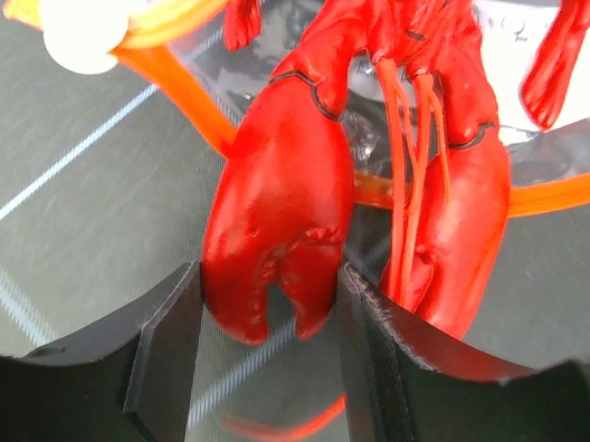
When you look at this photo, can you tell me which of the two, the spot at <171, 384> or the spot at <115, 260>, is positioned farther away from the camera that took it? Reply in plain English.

That's the spot at <115, 260>.

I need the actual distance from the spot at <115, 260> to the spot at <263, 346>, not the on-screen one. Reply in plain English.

roughly 6.4 centimeters

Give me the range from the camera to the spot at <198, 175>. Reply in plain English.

That's 16.6 centimeters.

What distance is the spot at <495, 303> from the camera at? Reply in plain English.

About 16.9 centimeters.

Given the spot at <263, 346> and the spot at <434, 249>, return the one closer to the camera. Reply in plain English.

Closer: the spot at <434, 249>

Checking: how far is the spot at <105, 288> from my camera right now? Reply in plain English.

The camera is 16.0 centimeters from the spot at <105, 288>.

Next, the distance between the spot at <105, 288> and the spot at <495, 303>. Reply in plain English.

My estimate is 14.8 centimeters.

